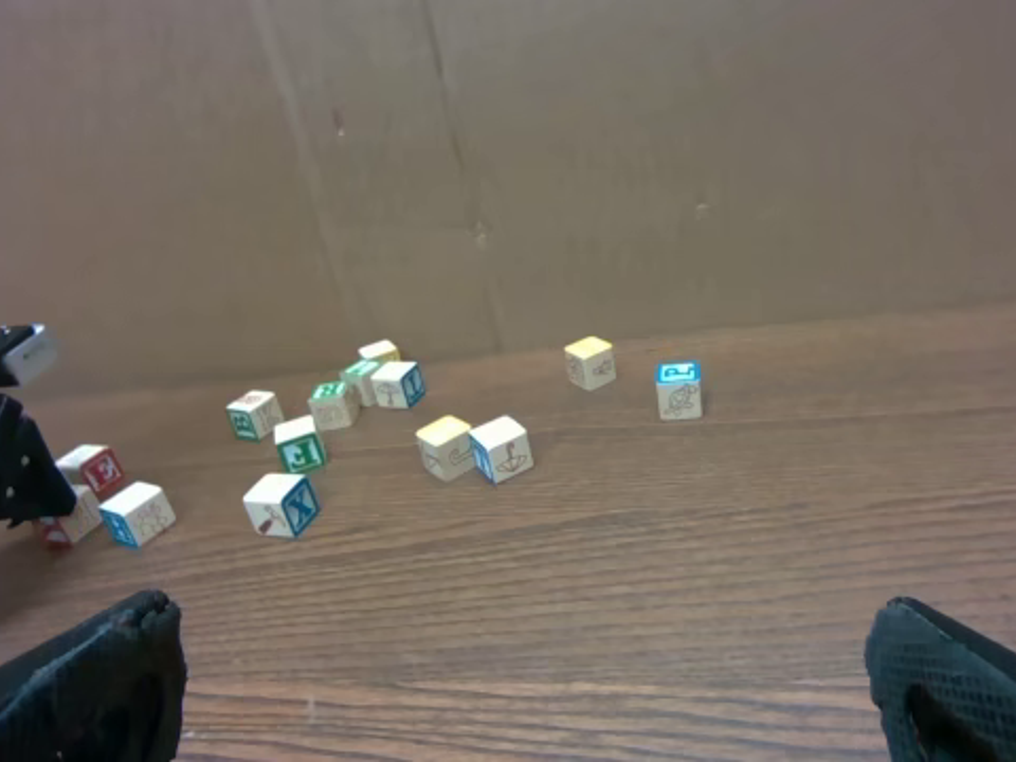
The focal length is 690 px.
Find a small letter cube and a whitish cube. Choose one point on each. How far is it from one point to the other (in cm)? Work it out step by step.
Small letter cube: at (678, 373), depth ≈ 48.3 cm
Whitish cube: at (136, 511), depth ≈ 45.8 cm
Gap in the image plane ≈ 37.9 cm
Depth gap = 48.3 - 45.8 = 2.5 cm
Straight-line distance = √(gap in the image plane² + depth gap²) = √(37.9² + 2.5²) = 38.0 cm
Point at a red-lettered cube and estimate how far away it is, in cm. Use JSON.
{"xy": [89, 466], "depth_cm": 53.3}
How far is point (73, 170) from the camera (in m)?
0.657
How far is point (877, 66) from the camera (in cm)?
50.5
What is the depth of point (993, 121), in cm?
51.0
